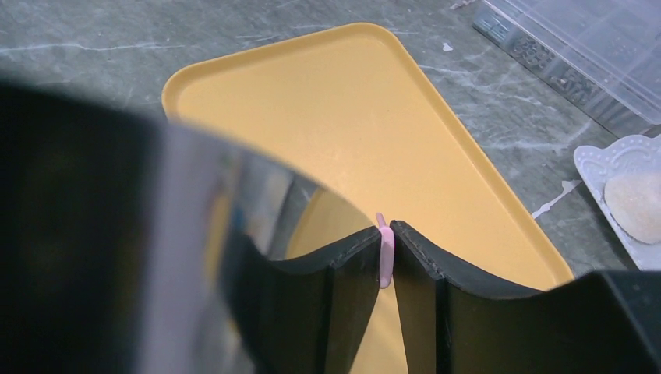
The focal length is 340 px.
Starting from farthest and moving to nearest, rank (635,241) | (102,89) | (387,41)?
1. (387,41)
2. (102,89)
3. (635,241)

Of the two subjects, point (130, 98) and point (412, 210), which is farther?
point (130, 98)

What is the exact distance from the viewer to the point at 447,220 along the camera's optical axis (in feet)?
0.849

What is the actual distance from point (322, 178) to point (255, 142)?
0.204 ft

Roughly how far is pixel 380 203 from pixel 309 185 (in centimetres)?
5.7

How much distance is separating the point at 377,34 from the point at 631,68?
0.233 meters

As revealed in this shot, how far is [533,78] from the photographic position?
1.126 feet

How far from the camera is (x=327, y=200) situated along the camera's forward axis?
0.256m

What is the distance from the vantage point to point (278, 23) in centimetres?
34.1

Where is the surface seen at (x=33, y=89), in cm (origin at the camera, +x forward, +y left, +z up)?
(27.6, 25.0, 7.9)

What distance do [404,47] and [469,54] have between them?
6.9 centimetres

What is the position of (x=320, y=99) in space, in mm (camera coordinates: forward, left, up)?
(299, 14, 76)

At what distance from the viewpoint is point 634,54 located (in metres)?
0.312

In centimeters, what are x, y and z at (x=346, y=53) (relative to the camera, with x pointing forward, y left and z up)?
(32.7, -0.9, 12.8)

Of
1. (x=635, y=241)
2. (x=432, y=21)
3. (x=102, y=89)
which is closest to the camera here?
(x=635, y=241)

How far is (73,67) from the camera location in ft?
0.958

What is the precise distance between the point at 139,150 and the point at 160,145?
15 mm

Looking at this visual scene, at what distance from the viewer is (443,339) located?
7.1 centimetres

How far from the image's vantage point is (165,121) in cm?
27.4

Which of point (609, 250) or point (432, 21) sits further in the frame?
point (432, 21)

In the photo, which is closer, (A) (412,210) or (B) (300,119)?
(A) (412,210)

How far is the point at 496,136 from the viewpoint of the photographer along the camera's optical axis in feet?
0.998

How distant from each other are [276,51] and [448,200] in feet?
0.670
